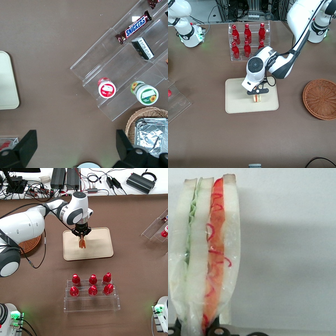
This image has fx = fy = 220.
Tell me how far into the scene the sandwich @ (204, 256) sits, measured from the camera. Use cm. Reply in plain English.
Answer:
Estimated at 14.7 centimeters.
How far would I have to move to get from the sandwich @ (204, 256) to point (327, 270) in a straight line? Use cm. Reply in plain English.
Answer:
Looks like 19.8 centimeters.
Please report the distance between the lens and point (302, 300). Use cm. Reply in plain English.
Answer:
Roughly 30.6 centimeters.
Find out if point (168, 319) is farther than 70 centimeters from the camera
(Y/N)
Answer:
N
